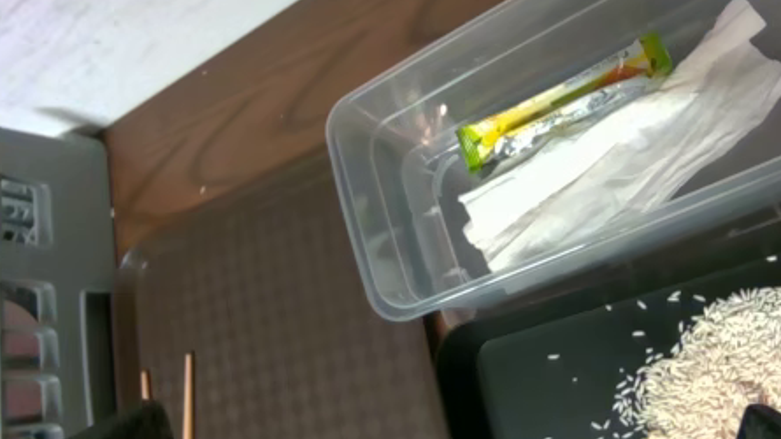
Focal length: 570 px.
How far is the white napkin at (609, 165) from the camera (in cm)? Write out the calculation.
Physical span ~ 19.4 cm
Edges: (484, 255), (762, 55)
Span in the image = sqrt((762 - 484)**2 + (255 - 55)**2) = 342 px
Distance from the camera = focal length * physical span / span in the image = 570 * 19.4 / 342 = 32.3 cm
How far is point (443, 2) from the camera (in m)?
0.427
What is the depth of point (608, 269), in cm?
33.9
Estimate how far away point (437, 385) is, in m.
0.371
